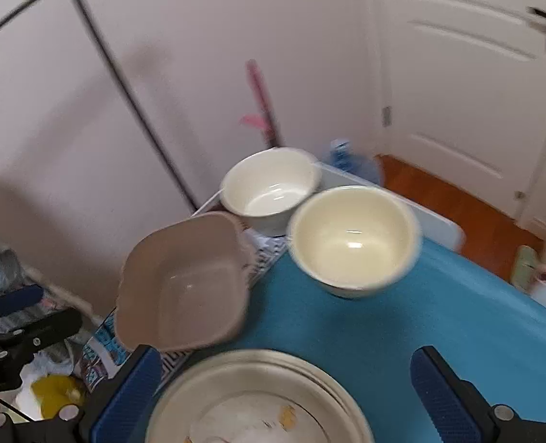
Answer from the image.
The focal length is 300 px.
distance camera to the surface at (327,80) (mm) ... 1085
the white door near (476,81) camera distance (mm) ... 861
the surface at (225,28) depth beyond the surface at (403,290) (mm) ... 457
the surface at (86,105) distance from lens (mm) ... 572
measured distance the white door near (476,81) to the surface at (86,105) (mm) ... 1282
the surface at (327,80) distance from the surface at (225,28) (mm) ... 508
